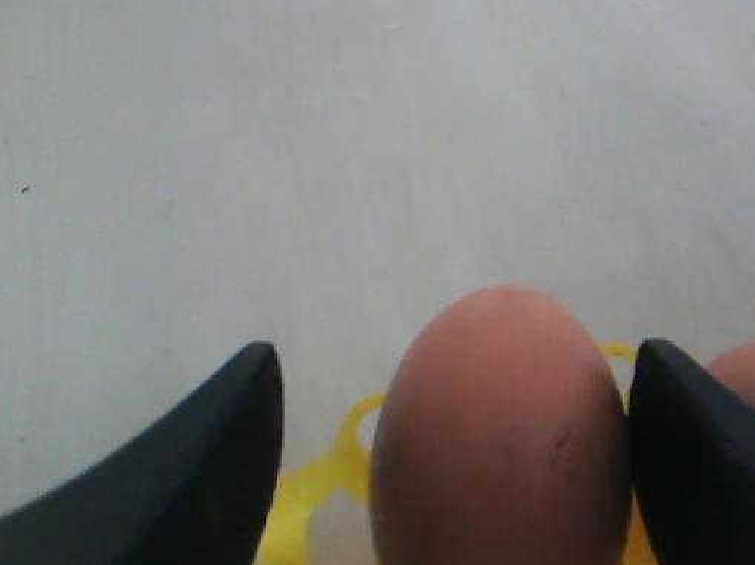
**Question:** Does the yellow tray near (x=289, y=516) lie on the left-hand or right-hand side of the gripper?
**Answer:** left

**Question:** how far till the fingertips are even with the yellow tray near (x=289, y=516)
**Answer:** ~10 mm

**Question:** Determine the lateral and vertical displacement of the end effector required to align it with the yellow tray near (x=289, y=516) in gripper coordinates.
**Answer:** 32 mm left and 35 mm down

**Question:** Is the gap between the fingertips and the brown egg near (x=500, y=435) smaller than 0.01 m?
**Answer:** no

